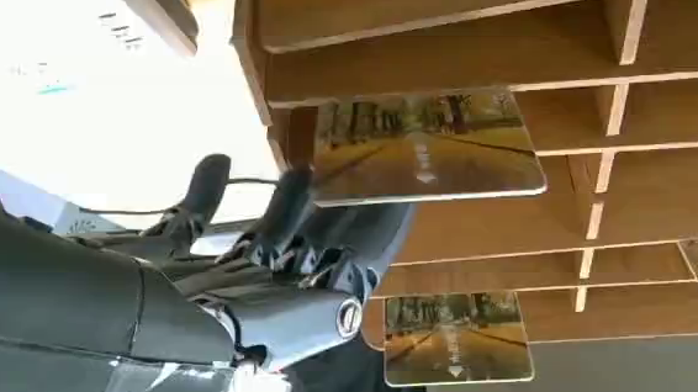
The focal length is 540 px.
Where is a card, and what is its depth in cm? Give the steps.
Location: (456, 335)
Endpoints: (385, 343), (526, 335)
Span in pixels = √((526 - 385)² + (343 - 335)²) = 141 px
True span ≈ 5.4 cm
Distance from the camera = focal length · true span / span in pixels = 540 · 5.4 / 141 = 20.7 cm
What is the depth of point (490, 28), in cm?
15.5
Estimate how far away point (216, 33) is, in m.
0.235
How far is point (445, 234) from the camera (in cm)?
21.0
